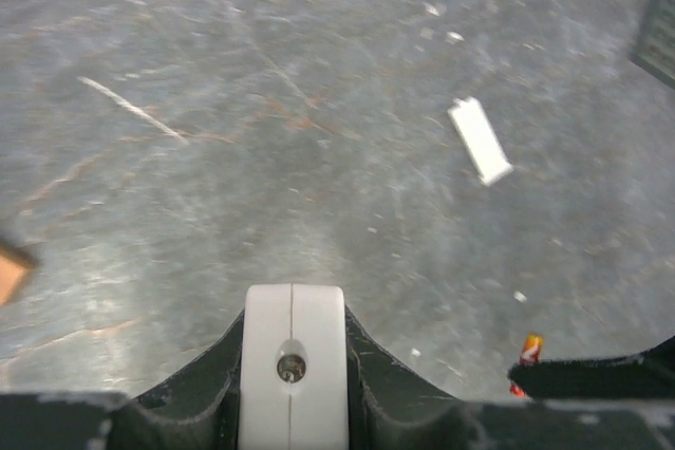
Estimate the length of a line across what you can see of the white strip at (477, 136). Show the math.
Real size ≈ 6.6 cm
Edge pixels: (459, 100), (499, 178)
Apparent size = √((499 − 459)² + (178 − 100)²) = 88 px
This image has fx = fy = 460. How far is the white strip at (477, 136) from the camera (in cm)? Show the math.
Distance = focal length × real size ÷ apparent size = 460 × 6.6 ÷ 88 = 34.5 cm
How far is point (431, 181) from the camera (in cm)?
33.2
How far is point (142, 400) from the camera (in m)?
0.073
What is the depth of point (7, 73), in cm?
26.0
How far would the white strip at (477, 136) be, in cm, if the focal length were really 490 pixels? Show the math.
Distance = focal length × real size ÷ apparent size = 490 × 6.6 ÷ 88 = 36.8 cm
